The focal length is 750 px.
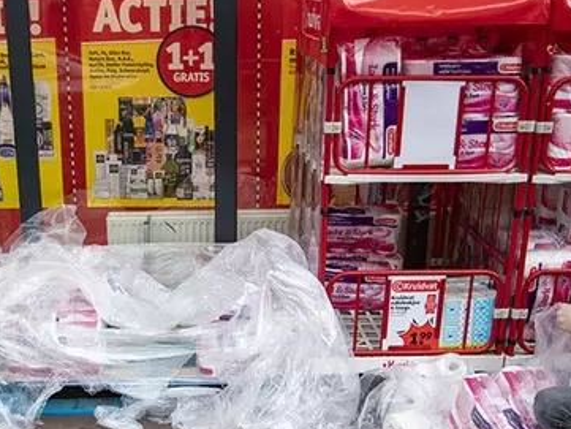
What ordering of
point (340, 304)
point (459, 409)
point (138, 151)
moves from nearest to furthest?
point (459, 409) → point (340, 304) → point (138, 151)

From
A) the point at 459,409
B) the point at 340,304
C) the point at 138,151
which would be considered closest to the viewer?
the point at 459,409

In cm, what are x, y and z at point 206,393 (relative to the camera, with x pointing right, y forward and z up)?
(-38, 356, -86)

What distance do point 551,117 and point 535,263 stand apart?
2.32 feet

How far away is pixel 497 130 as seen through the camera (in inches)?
138

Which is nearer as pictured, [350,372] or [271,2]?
[350,372]

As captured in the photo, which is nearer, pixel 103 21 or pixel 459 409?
pixel 459 409

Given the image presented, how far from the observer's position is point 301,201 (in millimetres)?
4275

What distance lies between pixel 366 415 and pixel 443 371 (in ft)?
1.40

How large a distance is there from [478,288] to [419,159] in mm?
804

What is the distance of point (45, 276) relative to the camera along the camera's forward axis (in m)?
3.66

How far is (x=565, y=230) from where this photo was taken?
3.91m

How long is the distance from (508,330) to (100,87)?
2.73 metres

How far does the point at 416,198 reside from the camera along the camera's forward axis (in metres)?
4.44

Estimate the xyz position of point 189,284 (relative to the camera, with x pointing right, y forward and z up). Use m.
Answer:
(-0.49, 3.77, -0.35)

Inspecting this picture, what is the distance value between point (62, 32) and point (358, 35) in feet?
6.16

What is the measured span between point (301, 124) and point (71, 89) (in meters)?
1.46

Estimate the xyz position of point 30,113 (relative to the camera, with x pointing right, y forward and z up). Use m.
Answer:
(-1.49, 4.33, 0.59)

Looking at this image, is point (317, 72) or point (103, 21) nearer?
point (317, 72)

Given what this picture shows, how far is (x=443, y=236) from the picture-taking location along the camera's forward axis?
4624mm

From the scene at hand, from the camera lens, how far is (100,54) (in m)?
4.53

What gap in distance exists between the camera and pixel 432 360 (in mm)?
3723

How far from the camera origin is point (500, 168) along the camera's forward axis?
3.58 m
